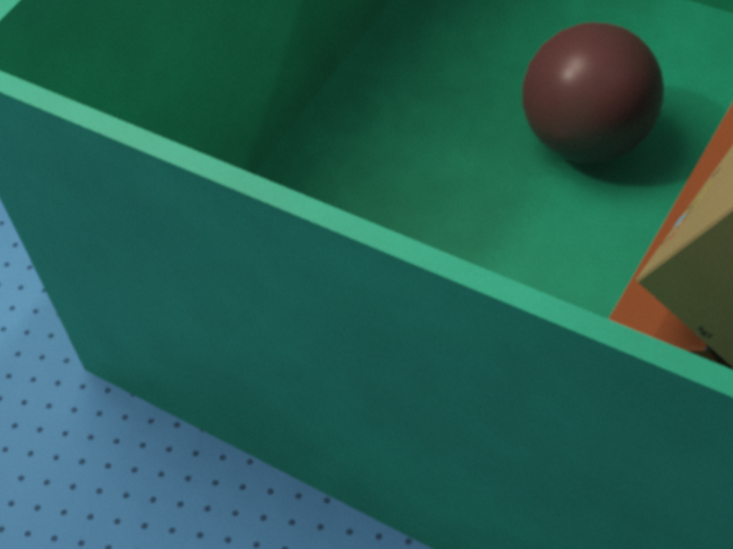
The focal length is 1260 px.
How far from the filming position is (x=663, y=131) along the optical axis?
1.784 feet

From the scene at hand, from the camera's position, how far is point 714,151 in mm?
434

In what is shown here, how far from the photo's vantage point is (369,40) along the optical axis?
1.941 feet

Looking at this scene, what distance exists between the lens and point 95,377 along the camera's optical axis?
49.6 centimetres

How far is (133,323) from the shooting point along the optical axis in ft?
1.417

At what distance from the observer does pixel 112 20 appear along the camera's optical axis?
1.373 ft

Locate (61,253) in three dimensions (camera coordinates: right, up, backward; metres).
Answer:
(-0.103, 0.007, -0.418)

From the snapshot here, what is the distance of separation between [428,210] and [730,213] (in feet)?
0.700

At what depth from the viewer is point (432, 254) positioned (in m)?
0.306

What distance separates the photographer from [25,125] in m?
0.360

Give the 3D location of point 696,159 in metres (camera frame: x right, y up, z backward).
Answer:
(0.137, 0.048, -0.533)

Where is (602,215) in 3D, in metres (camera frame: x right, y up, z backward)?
(0.096, 0.024, -0.520)

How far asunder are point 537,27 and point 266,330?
0.270 meters

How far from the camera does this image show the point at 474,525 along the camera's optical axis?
406 millimetres
